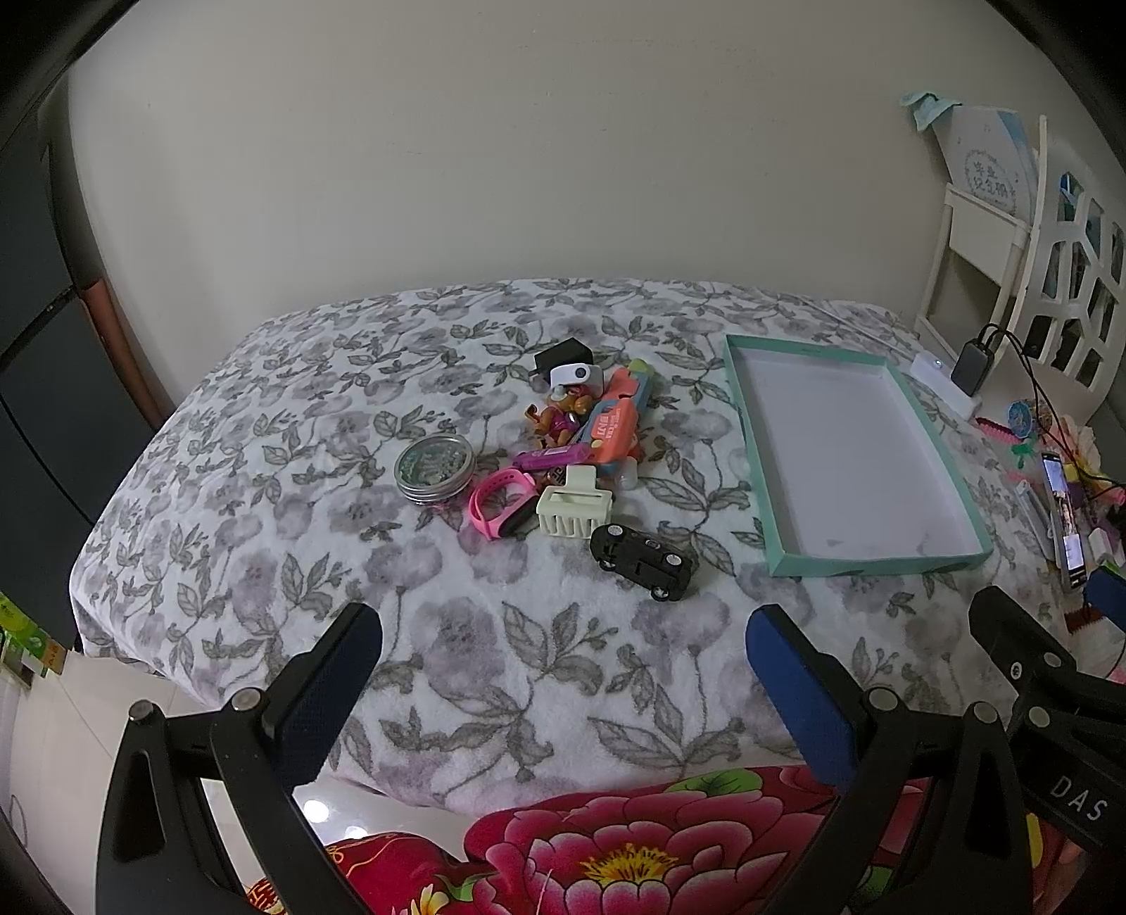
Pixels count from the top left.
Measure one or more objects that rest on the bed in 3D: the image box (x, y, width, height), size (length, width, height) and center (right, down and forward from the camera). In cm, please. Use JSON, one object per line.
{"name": "black toy car", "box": [590, 524, 105, 77], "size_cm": [7.2, 2.4, 3.2], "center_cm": [5.2, 6.9, 28.3]}
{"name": "pink wristband", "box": [468, 467, 71, 73], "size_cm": [6.1, 5.4, 1.6], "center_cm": [-4.9, 3.4, 34.1]}

